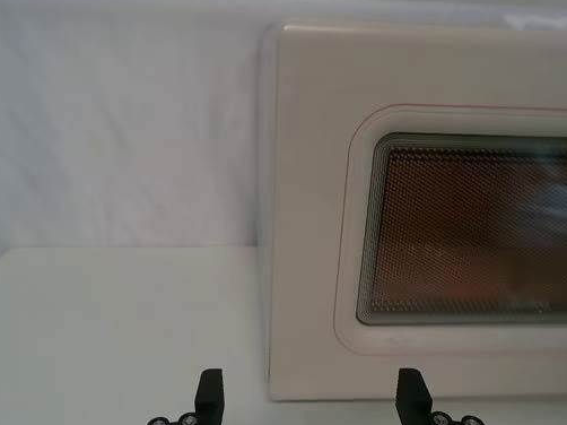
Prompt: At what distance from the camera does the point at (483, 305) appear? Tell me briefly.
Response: Somewhere near 29.3 cm.

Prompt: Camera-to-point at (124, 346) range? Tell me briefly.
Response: 37.9 cm or so.

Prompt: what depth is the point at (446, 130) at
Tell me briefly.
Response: Estimated at 24.2 cm.

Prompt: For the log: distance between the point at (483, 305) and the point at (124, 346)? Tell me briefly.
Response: Roughly 28.7 cm in a straight line.

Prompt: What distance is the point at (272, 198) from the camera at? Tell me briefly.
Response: It's about 25.8 cm away.

